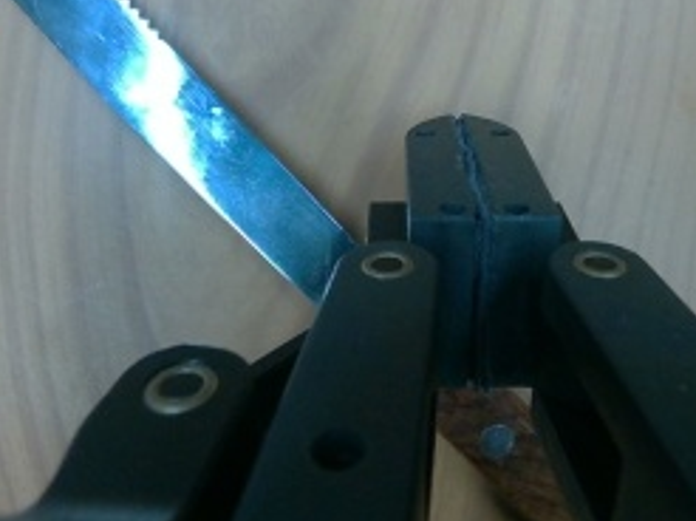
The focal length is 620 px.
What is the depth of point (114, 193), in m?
0.114
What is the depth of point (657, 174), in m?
0.116
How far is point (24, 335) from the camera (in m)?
0.115
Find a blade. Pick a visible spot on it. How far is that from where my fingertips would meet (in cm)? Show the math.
Where the fingertips would meet: at (470, 203), depth ≈ 11.2 cm
Blade: at (89, 18), depth ≈ 11.1 cm
Forward = object depth - fingertip depth = 11.1 - 11.2 = -0.1 cm
Right of the fingertips ≈ -7.0 cm
Down from the fingertips ≈ -3.4 cm
Distance = sqrt(forward^2 + right^2 + down^2) = sqrt((-0.1)^2 + (-7.0)^2 + (-3.4)^2) = 7.8 cm
